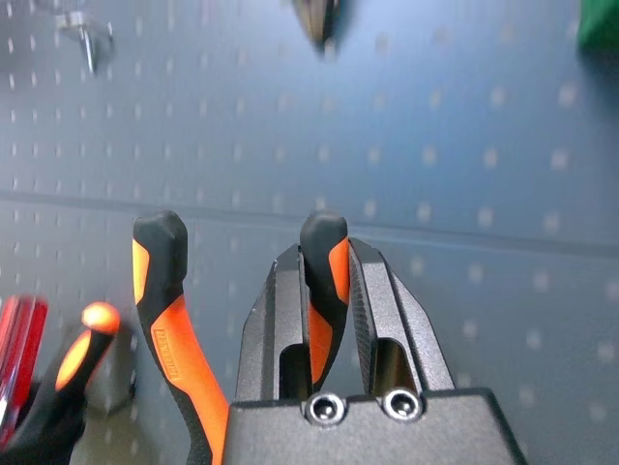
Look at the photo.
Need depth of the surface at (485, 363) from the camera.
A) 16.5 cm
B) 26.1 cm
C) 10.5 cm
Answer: A)
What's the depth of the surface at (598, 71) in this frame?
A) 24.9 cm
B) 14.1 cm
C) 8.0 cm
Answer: B)
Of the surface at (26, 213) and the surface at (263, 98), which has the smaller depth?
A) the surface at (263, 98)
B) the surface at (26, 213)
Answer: A)
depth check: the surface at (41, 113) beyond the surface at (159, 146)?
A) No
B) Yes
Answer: B)
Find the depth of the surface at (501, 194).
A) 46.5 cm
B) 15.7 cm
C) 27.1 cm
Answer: B)
